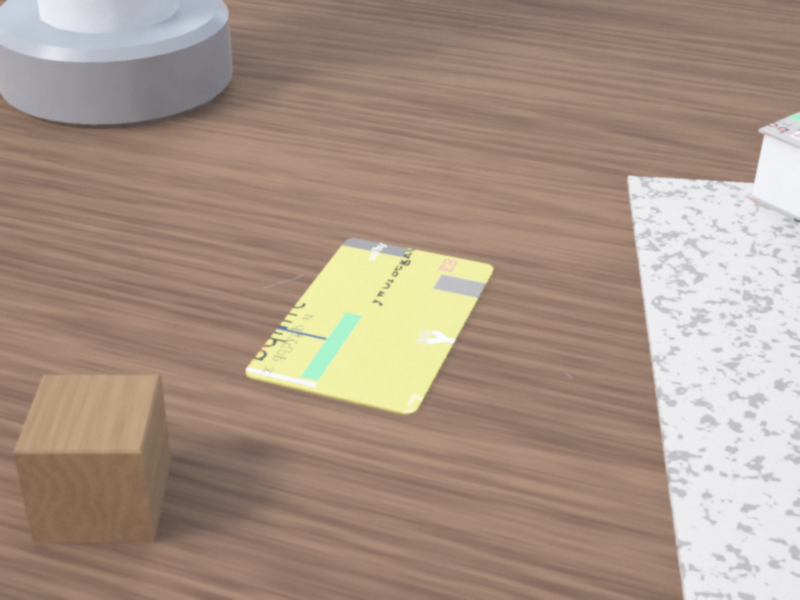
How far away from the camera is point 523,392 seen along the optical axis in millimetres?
348

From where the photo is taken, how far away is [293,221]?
0.430m

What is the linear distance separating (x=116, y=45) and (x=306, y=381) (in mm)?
198

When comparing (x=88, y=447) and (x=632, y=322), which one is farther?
(x=632, y=322)

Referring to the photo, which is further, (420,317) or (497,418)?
(420,317)

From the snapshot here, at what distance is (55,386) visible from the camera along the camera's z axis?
0.298m

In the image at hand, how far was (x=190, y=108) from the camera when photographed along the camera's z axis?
1.639 feet

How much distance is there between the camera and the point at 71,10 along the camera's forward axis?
482 millimetres

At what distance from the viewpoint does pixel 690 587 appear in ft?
0.926

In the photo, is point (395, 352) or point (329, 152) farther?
point (329, 152)

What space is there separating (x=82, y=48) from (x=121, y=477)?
245 millimetres

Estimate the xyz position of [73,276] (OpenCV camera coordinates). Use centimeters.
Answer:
(-11.0, -0.8, 39.7)

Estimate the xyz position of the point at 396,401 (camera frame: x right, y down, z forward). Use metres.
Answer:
(-0.001, 0.029, 0.342)

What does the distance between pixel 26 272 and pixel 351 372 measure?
0.124 metres

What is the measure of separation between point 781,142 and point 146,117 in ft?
0.824

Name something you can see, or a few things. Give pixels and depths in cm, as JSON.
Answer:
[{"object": "cube", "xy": [94, 458], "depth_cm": 27.9}]

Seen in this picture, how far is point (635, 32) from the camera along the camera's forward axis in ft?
1.945

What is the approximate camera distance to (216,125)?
49.6cm
